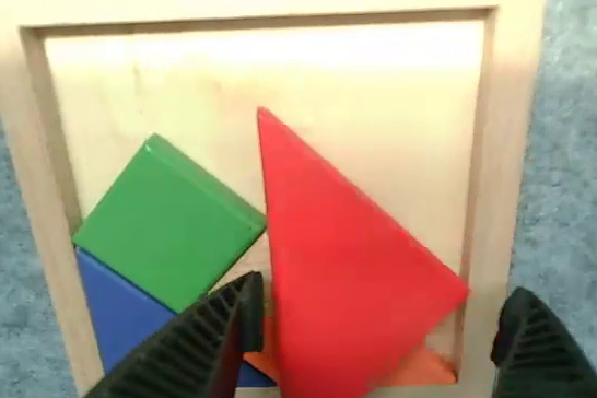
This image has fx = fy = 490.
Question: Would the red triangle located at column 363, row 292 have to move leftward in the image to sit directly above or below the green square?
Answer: Yes.

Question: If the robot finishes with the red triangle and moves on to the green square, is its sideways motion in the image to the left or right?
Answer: Left.

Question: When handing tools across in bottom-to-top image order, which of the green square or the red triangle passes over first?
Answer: The red triangle.

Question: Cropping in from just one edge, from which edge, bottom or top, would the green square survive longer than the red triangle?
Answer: Bottom.

